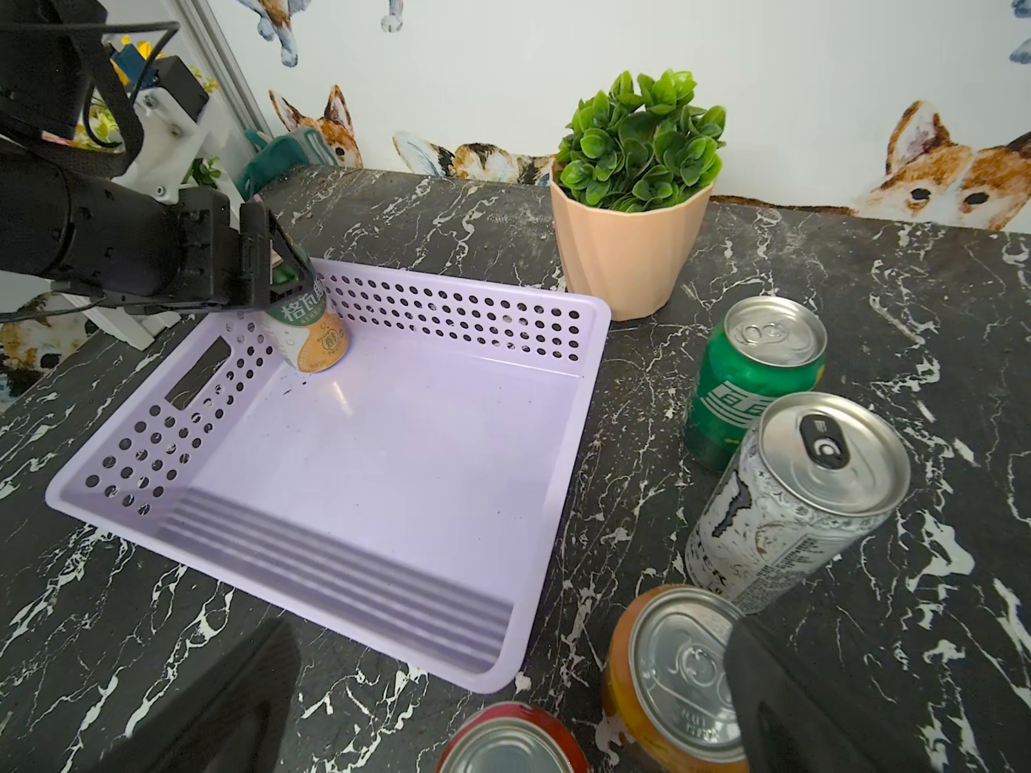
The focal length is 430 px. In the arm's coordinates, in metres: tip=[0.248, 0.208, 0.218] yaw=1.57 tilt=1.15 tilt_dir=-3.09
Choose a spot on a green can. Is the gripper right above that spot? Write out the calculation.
Green can: pixel (754, 374)
Spot straight below the gripper: (558, 721)
Offset right in the image ~ 0.127 m
Offset up in the image ~ 0.144 m
Image right, in the arm's axes = (cos(yaw), sin(yaw)) = (cos(1.57), sin(1.57)) = (0.001, 1.000)
Image up, in the arm's axes = (-sin(yaw), cos(yaw)) = (-1.000, 0.001)
Move = offset right * image right + offset up * image up = 0.127 * (0.001, 1.000) + 0.144 * (-1.000, 0.001) = (-0.144, 0.127) m
New position = tip + move = (0.248, 0.208) + (-0.144, 0.127) = (0.104, 0.335) m
Length of the move = sqrt((-0.144)**2 + 0.127**2) = 0.192 m
Lined up (within 0.02 m)? 0.192 >= 0.02, so no
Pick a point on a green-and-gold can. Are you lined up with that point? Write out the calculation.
Green-and-gold can: pixel (307, 328)
Spot straight below the gripper: (558, 721)
Offset right in the image ~ -0.210 m
Offset up in the image ~ 0.273 m
Image right, in the arm's axes = (cos(yaw), sin(yaw)) = (cos(1.57), sin(1.57)) = (0.001, 1.000)
Image up, in the arm's axes = (-sin(yaw), cos(yaw)) = (-1.000, 0.001)
Move = offset right * image right + offset up * image up = -0.210 * (0.001, 1.000) + 0.273 * (-1.000, 0.001) = (-0.273, -0.210) m
New position = tip + move = (0.248, 0.208) + (-0.273, -0.210) = (-0.025, -0.002) m
Length of the move = sqrt((-0.273)**2 + (-0.210)**2) = 0.344 m
Lined up (within 0.02 m)? 0.344 >= 0.02, so no
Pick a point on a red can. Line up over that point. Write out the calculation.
Red can: pixel (508, 742)
Spot straight below the gripper: (558, 721)
Offset right in the image ~ -0.014 m
Offset up in the image ~ -0.013 m
Image right, in the arm's axes = (cos(yaw), sin(yaw)) = (cos(1.57), sin(1.57)) = (0.001, 1.000)
Image up, in the arm's axes = (-sin(yaw), cos(yaw)) = (-1.000, 0.001)
Move = offset right * image right + offset up * image up = -0.014 * (0.001, 1.000) + (-0.013) * (-1.000, 0.001) = (0.013, -0.014) m
New position = tip + move = (0.248, 0.208) + (0.013, -0.014) = (0.261, 0.194) m
Length of the move = sqrt(0.013**2 + (-0.014)**2) = 0.019 m
Lined up already (within 0.02 m)? 0.019 < 0.02, so yes
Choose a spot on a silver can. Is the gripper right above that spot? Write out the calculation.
Silver can: pixel (795, 503)
Spot straight below the gripper: (558, 721)
Offset right in the image ~ 0.104 m
Offset up in the image ~ 0.056 m
Image right, in the arm's axes = (cos(yaw), sin(yaw)) = (cos(1.57), sin(1.57)) = (0.001, 1.000)
Image up, in the arm's axes = (-sin(yaw), cos(yaw)) = (-1.000, 0.001)
Move = offset right * image right + offset up * image up = 0.104 * (0.001, 1.000) + 0.056 * (-1.000, 0.001) = (-0.056, 0.104) m
New position = tip + move = (0.248, 0.208) + (-0.056, 0.104) = (0.192, 0.312) m
Length of the move = sqrt((-0.056)**2 + 0.104**2) = 0.118 m
Lined up (within 0.02 m)? 0.118 >= 0.02, so no
